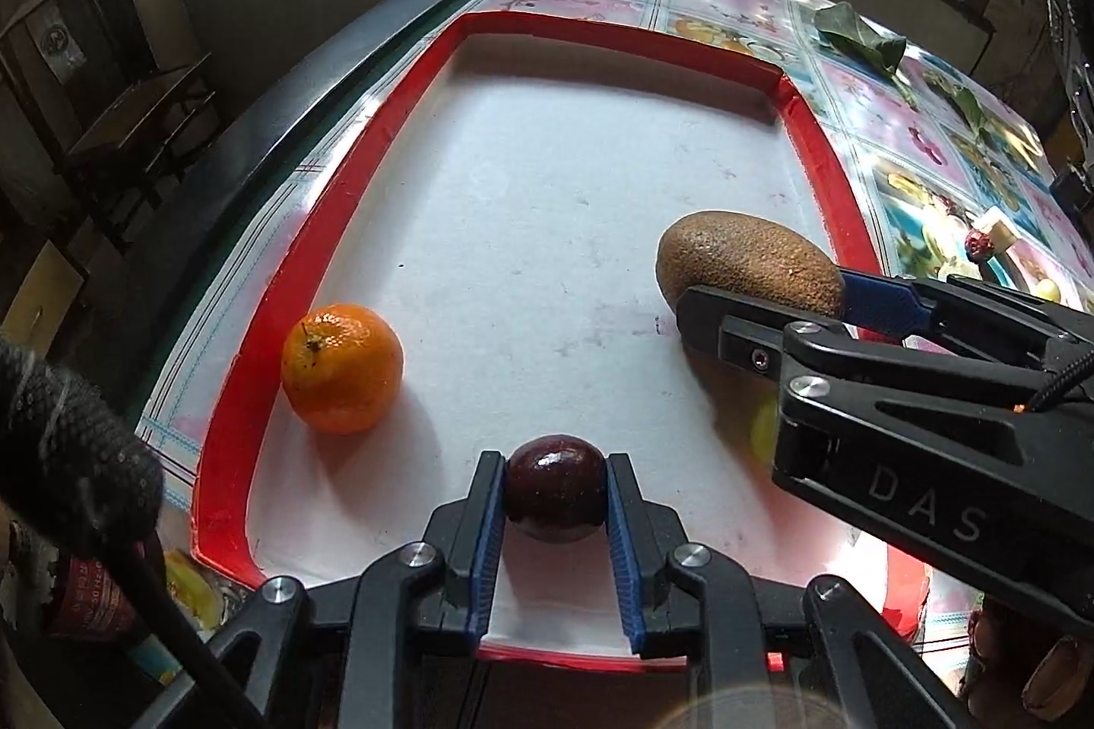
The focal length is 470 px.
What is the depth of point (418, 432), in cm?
13.4
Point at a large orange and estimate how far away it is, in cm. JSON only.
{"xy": [341, 357], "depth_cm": 11.2}
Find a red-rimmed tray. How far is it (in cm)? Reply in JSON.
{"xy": [544, 148], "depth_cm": 20.3}
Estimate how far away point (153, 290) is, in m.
0.15
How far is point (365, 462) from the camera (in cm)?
12.8
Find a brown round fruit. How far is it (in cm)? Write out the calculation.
Location: (557, 474)
Endpoints: (503, 488), (606, 488)
Size in the image = 606 - 503 = 103 px
Actual size ≈ 2.5 cm
Distance from the camera = focal length · actual size / size in the image = 470 · 2.5 / 103 = 11.4 cm
